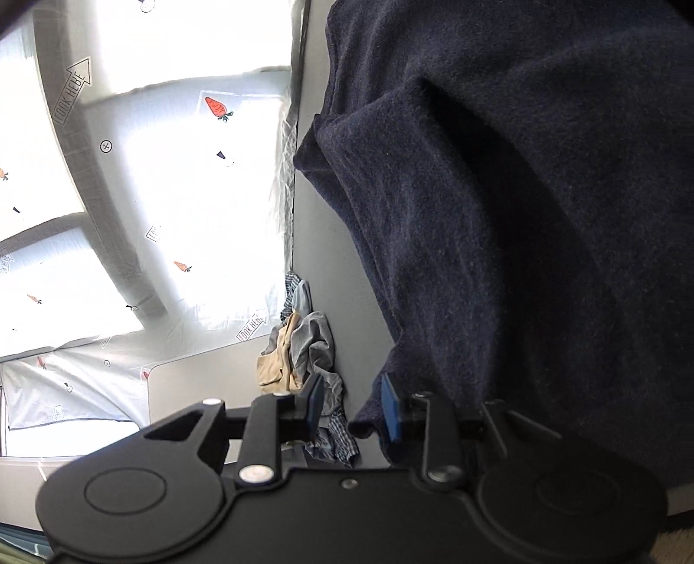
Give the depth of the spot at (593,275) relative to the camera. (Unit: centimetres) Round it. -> Roughly 11 cm
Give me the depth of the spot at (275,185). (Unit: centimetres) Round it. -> Roughly 73 cm
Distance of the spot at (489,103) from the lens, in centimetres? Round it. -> Roughly 13 cm
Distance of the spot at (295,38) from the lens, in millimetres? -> Roughly 425 mm
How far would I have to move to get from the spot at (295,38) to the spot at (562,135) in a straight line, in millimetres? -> Roughly 550 mm
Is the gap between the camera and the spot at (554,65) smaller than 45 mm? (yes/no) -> No
